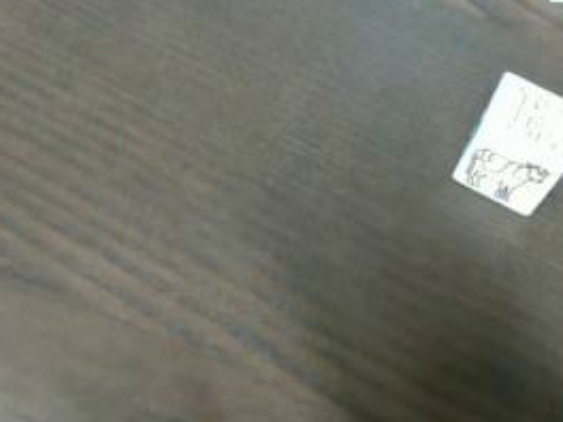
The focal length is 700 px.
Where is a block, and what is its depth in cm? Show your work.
Location: (517, 156)
Edge pixels: (494, 200), (549, 92)
Size in pixels = √((549 − 494)² + (200 − 92)²) = 121 px
Physical size ≈ 4.0 cm
Distance = focal length × physical size ÷ size in pixels = 700 × 4.0 ÷ 121 = 23.1 cm
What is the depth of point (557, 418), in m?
0.21
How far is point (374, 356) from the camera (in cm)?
20.3
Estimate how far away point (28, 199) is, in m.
0.20
